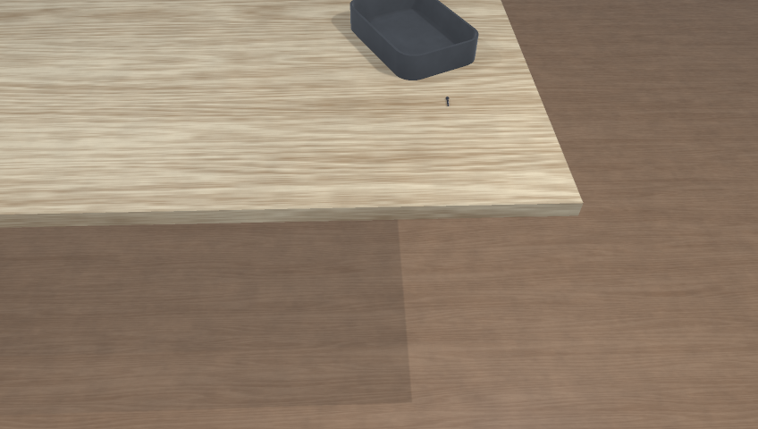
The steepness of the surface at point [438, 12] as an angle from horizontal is 90°.
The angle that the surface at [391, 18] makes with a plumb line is 90°.
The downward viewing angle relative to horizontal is 47°.
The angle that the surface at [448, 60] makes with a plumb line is 0°.
